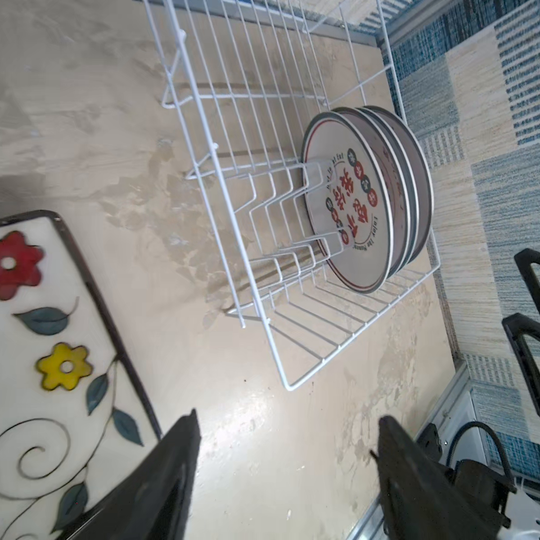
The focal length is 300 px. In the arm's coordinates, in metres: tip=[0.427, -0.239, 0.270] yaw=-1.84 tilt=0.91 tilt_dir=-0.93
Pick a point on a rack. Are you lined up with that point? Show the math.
Rack: pixel (246, 94)
Where the gripper would land, going straight down: (136, 366)
Gap right in the picture ≈ 0.106 m
Gap up in the picture ≈ 0.311 m
Picture right, in the arm's axes = (cos(yaw), sin(yaw)) = (cos(-1.84), sin(-1.84)) = (-0.266, -0.964)
Picture up, in the arm's axes = (-sin(yaw), cos(yaw)) = (0.964, -0.266)
Move = gap right * picture right + gap up * picture up = 0.106 * (-0.266, -0.964) + 0.311 * (0.964, -0.266) = (0.272, -0.185) m
New position = tip + move = (0.427, -0.239) + (0.272, -0.185) = (0.699, -0.424) m
Distance to move = sqrt(0.272^2 + (-0.185)^2) = 0.329 m
Lined up (within 0.02 m)? 0.329 >= 0.02, so no
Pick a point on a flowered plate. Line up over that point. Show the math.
Flowered plate: pixel (18, 424)
Where the gripper would land, going straight down: (136, 366)
Gap right in the picture ≈ -0.073 m
Gap up in the picture ≈ -0.032 m
Picture right, in the arm's axes = (cos(yaw), sin(yaw)) = (cos(-1.84), sin(-1.84)) = (-0.266, -0.964)
Picture up, in the arm's axes = (-sin(yaw), cos(yaw)) = (0.964, -0.266)
Move = gap right * picture right + gap up * picture up = -0.073 * (-0.266, -0.964) + (-0.032) * (0.964, -0.266) = (-0.011, 0.079) m
New position = tip + move = (0.427, -0.239) + (-0.011, 0.079) = (0.416, -0.160) m
Distance to move = sqrt((-0.011)^2 + 0.079^2) = 0.080 m
Lined up already (within 0.02 m)? 0.080 >= 0.02, so no
